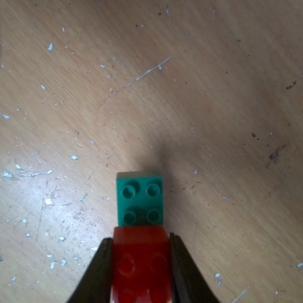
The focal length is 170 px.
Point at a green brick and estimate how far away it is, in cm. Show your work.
Pixel: (139, 199)
Opposite edges: (117, 202), (163, 200)
Apparent span = √((163 - 117)² + (202 - 200)²) = 46 px
True span ≈ 2.9 cm
Depth = focal length · true span / apparent span = 170 · 2.9 / 46 = 10.7 cm
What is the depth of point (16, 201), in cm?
18.0
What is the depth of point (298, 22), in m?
0.191
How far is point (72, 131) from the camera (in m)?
0.179
